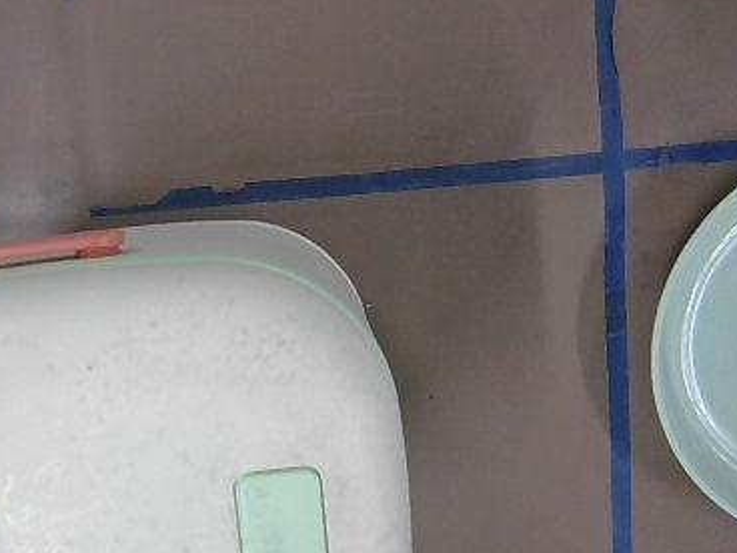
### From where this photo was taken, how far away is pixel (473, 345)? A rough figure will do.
Around 46 cm

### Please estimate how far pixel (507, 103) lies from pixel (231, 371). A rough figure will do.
Around 23 cm

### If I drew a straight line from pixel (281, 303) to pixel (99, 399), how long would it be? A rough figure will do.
Around 6 cm

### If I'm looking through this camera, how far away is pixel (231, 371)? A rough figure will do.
Around 27 cm

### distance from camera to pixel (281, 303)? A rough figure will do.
Around 27 cm

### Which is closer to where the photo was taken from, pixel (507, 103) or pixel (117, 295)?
Pixel (117, 295)

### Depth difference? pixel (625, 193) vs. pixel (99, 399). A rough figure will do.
Around 18 cm

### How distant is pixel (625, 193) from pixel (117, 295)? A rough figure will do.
Around 27 cm

